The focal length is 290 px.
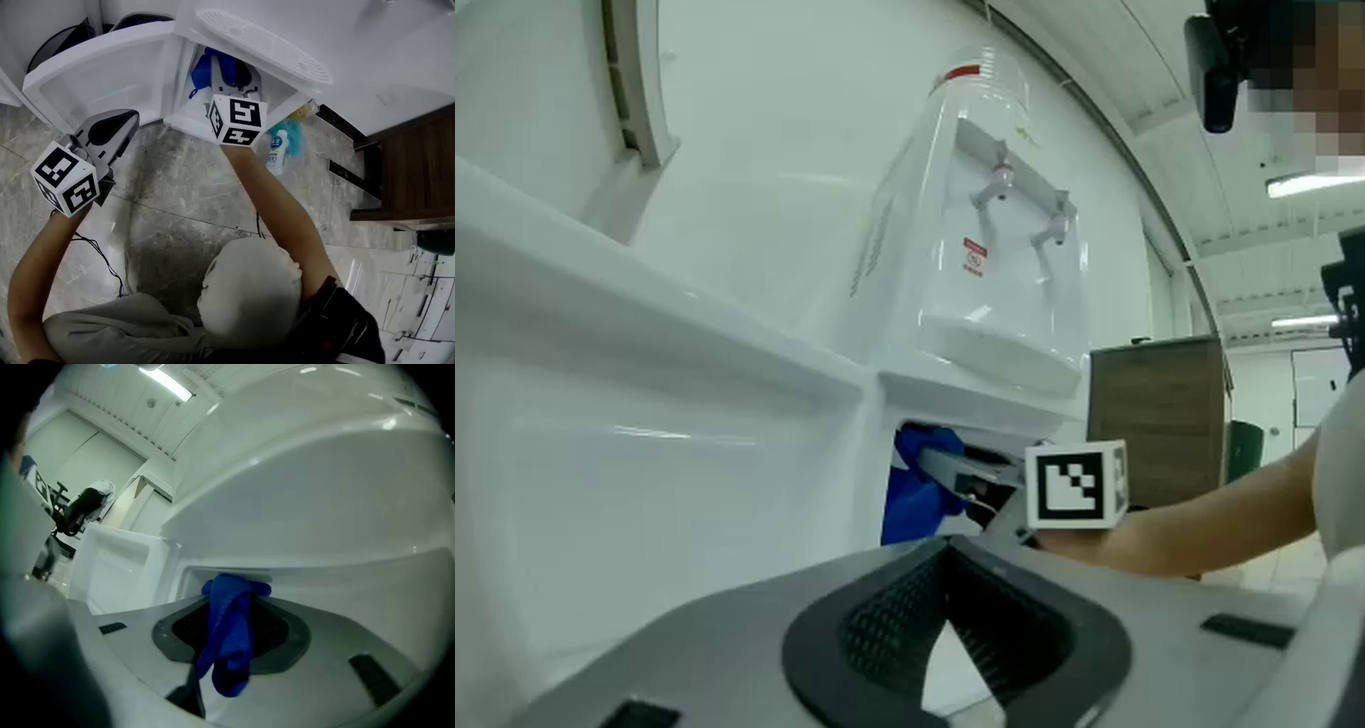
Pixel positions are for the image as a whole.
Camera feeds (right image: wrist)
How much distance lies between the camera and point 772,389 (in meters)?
0.177

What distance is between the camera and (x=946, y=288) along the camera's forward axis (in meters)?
0.301

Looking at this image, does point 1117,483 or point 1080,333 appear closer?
point 1117,483

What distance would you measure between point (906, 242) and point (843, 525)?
0.816 feet

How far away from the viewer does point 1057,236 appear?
0.352 m

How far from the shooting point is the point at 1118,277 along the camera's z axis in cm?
127.1

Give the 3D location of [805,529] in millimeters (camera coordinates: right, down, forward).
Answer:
(-81, 122, 190)

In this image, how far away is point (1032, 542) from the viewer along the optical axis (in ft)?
0.619

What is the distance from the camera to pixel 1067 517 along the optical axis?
169 millimetres

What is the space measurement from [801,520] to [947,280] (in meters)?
0.265

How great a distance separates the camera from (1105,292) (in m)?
1.164

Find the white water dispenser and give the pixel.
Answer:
(994,255)

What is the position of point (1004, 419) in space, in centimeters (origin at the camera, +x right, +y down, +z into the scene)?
(11.3, 6.5, 32.3)

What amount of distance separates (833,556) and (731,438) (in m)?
0.121

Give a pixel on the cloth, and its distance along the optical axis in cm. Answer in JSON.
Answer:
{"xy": [922, 481], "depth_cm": 28.7}

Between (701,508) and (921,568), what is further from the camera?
(701,508)

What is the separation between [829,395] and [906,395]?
0.277 feet

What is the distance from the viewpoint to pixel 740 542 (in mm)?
151

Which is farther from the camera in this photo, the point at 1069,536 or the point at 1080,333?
the point at 1080,333
